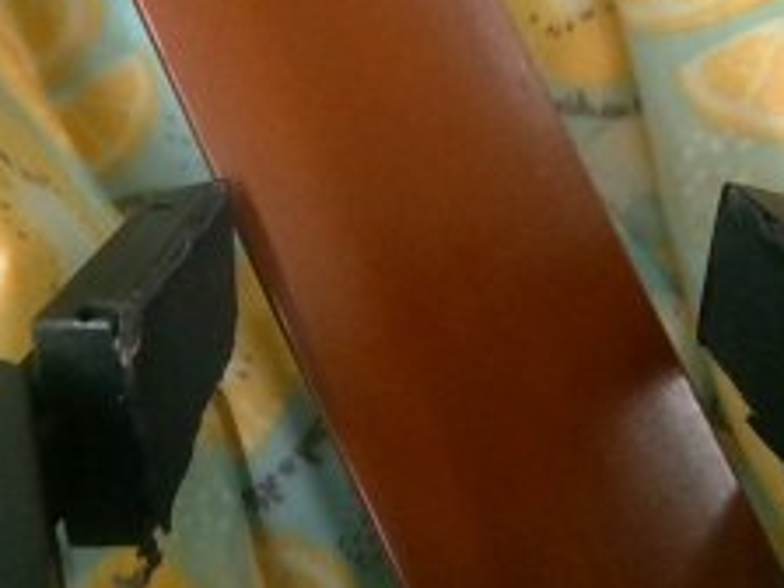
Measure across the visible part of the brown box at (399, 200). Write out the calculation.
Actual size ≈ 4.2 cm
Endpoints: (255, 271), (557, 123)
Size in pixels = √((557 - 255)² + (271 - 123)²) = 336 px
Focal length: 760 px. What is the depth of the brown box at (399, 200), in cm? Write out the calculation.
Distance = focal length × actual size / size in pixels = 760 × 4.2 / 336 = 9.5 cm
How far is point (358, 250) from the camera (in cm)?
9.1
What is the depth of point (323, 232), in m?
0.09
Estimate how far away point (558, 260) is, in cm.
9.4
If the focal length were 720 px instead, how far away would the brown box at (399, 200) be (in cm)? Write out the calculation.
Distance = focal length × actual size / size in pixels = 720 × 4.2 / 336 = 9.0 cm
